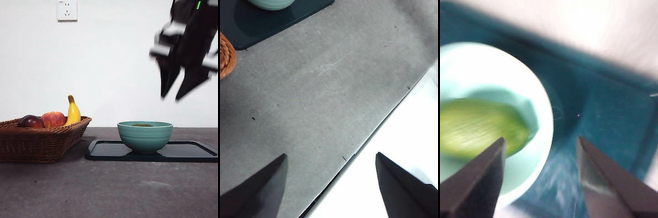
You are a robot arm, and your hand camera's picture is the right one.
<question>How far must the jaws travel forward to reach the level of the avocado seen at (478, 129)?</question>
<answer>Looks like 5.5 centimeters.</answer>
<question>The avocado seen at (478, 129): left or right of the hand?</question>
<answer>I'd say left.</answer>
